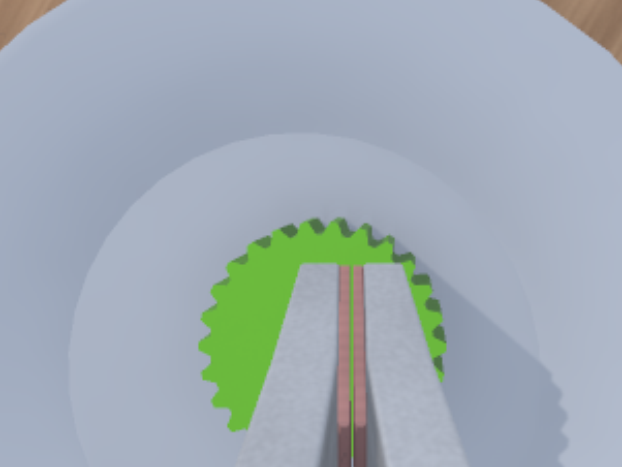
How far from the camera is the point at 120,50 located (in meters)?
0.172

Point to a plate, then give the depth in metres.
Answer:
(215,141), 0.181 metres

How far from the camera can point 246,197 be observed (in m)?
0.182

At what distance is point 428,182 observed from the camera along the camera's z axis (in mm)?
177

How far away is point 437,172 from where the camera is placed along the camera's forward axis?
17.7 cm

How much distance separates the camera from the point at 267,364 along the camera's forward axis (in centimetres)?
16.6

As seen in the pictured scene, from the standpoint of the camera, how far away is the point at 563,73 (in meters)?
0.160
